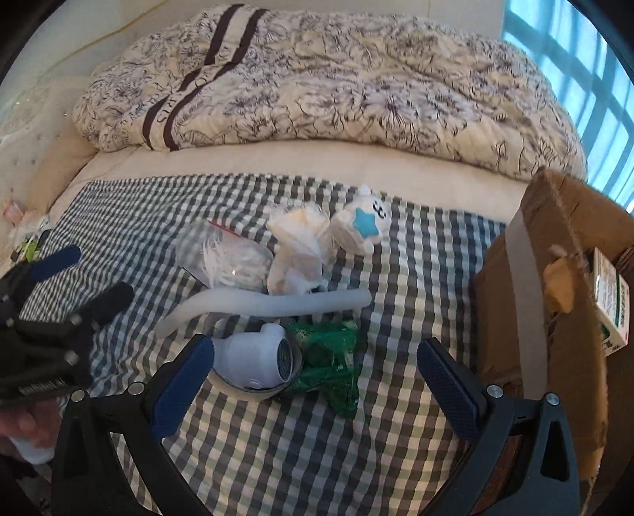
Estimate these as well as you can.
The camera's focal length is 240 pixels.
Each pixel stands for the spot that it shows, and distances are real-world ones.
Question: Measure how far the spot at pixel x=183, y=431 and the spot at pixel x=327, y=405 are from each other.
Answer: 13.6 centimetres

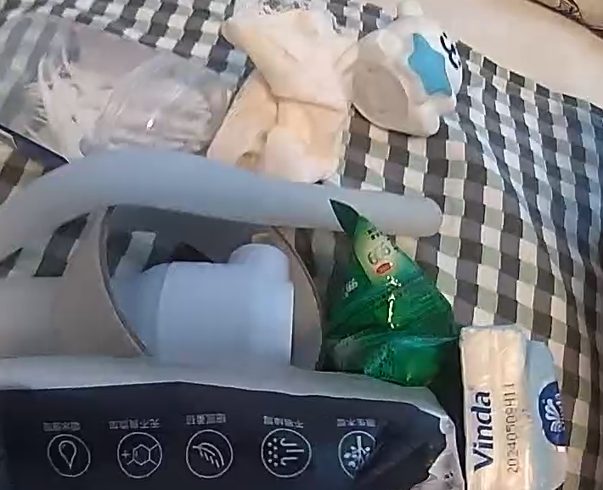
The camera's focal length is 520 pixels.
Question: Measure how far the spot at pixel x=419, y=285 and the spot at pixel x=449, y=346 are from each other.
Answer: 2.1 centimetres

